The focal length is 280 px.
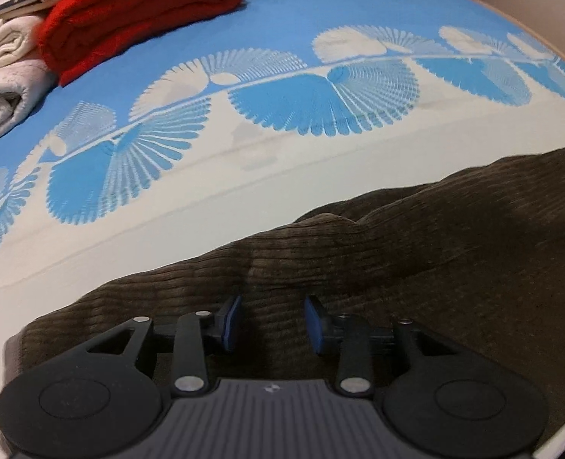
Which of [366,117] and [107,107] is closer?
[366,117]

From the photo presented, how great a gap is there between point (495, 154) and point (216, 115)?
1.123 ft

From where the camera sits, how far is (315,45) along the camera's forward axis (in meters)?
0.42

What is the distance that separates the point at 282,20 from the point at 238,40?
138mm

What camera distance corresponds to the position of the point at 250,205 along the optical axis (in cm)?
25.1

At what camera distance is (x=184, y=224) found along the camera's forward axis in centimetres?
24.8

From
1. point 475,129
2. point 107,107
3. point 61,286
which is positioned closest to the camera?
point 61,286

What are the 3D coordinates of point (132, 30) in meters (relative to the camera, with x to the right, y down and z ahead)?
(-0.376, -0.510, 0.514)

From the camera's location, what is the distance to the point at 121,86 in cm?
44.5

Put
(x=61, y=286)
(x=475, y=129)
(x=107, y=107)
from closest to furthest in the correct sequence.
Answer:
(x=61, y=286) < (x=475, y=129) < (x=107, y=107)

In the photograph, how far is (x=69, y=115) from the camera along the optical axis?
43.2 cm

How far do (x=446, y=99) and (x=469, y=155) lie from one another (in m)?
0.11

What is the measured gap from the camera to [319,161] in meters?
0.27

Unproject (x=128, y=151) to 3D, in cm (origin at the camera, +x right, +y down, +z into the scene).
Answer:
(-19.9, -10.2, 32.1)

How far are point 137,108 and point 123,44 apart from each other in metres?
0.37

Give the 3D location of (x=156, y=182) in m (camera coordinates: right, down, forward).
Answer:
(-0.136, -0.052, 0.283)

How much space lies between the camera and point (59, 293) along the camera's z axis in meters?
0.22

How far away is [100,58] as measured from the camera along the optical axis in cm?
52.9

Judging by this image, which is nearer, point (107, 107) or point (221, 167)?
point (221, 167)

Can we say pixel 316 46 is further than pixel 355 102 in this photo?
Yes

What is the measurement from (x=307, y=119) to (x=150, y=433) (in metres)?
0.32

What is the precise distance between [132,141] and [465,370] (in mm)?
404

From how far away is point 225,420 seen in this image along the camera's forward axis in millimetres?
49
